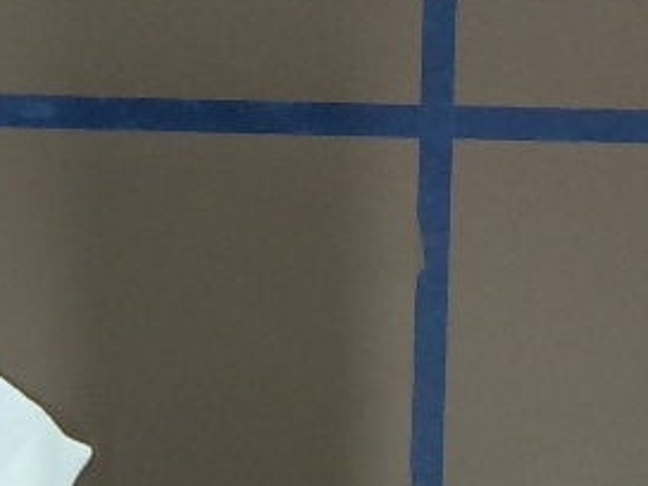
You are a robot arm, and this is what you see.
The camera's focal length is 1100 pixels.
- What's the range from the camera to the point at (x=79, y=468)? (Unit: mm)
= 353
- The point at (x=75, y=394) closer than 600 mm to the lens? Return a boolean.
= True
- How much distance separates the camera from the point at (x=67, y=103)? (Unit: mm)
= 342
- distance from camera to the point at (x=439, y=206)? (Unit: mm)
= 326
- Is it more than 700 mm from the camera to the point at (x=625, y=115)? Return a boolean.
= False
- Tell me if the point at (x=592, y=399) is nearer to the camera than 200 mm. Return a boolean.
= False
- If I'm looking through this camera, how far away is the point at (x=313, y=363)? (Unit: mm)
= 338
